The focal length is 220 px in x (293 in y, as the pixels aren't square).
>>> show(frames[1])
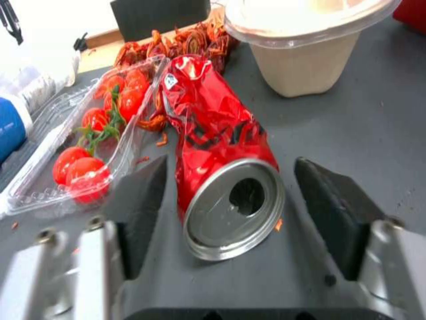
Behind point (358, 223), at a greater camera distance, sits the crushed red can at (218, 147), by 0.039 meters.
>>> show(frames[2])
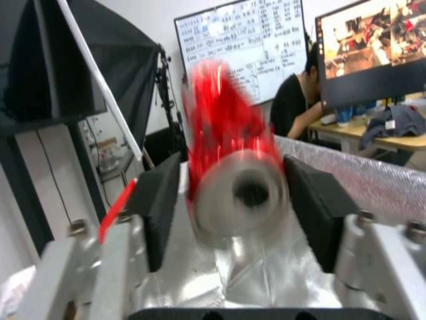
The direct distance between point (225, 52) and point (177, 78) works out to 0.568 meters.
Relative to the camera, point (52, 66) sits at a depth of 0.797 meters.
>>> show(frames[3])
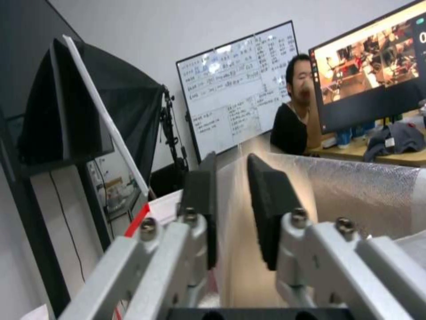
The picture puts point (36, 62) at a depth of 0.744 meters.
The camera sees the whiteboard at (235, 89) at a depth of 2.449 meters.
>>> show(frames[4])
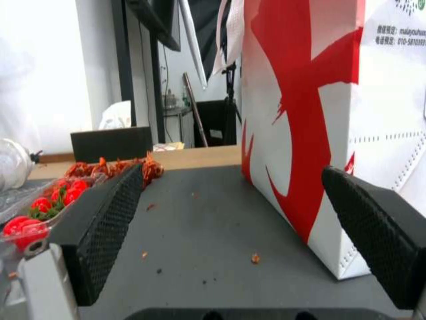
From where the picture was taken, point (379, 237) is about 0.083 meters away.
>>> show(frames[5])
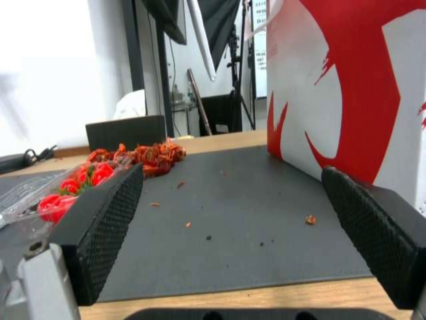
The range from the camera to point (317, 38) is 0.253 meters.
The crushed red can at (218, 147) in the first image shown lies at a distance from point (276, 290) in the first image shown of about 0.063 meters.
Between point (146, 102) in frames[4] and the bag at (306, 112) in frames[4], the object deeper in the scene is point (146, 102) in frames[4].
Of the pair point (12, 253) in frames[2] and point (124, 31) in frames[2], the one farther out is point (124, 31) in frames[2].
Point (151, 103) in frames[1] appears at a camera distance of 0.232 meters.
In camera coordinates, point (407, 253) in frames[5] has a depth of 0.071 meters.
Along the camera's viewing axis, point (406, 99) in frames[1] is 0.172 meters out.
